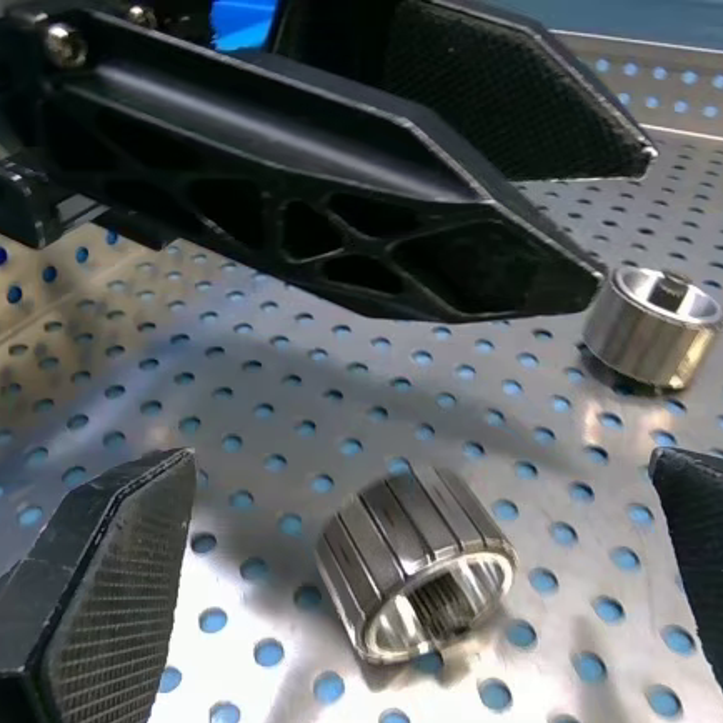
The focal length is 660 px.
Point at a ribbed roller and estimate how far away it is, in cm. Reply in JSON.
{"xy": [415, 563], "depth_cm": 11.8}
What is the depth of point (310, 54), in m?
0.13
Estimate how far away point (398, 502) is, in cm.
12.9
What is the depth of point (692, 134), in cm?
36.0
